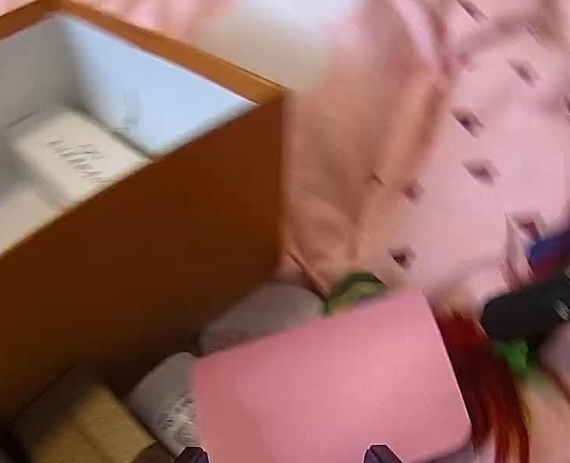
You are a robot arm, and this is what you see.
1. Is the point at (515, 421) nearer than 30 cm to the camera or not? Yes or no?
yes
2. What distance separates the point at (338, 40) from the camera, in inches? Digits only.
13.7
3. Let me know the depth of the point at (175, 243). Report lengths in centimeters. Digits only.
24.7
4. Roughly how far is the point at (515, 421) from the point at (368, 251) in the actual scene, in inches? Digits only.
5.2
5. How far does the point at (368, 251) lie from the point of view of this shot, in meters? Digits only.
0.300
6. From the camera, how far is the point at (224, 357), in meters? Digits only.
0.238
